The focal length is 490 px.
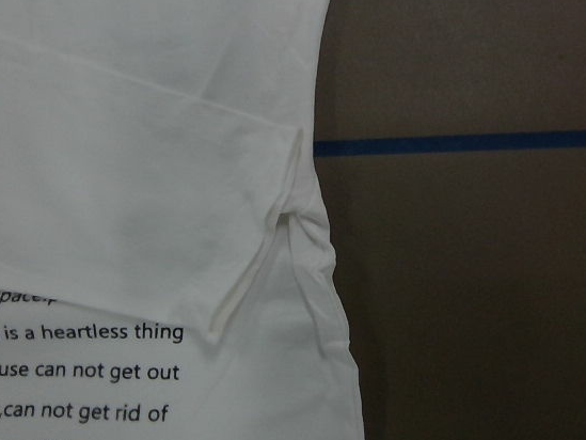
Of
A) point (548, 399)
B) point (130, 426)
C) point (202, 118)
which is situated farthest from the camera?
point (202, 118)

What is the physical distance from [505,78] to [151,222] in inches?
8.93

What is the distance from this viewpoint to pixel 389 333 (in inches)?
10.64

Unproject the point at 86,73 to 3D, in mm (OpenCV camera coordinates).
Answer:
(-134, -96, 325)

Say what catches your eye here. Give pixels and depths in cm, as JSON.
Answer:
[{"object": "cuff", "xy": [252, 255], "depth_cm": 28.2}]

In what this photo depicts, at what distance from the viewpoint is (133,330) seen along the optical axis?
0.289m

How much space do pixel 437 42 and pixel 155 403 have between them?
26.8cm

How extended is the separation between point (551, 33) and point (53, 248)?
326 mm

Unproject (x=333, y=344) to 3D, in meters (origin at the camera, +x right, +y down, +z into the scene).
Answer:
(0.022, 0.067, 0.266)

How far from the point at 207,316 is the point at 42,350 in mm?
102

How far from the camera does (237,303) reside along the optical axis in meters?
0.280

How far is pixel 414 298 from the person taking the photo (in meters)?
0.272

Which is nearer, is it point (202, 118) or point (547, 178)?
point (547, 178)

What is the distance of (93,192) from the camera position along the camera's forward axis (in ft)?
1.006

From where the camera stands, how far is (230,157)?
297 millimetres

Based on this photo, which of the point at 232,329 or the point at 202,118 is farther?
the point at 202,118

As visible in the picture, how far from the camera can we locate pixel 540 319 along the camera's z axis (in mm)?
260

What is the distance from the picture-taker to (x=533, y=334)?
25.9 cm
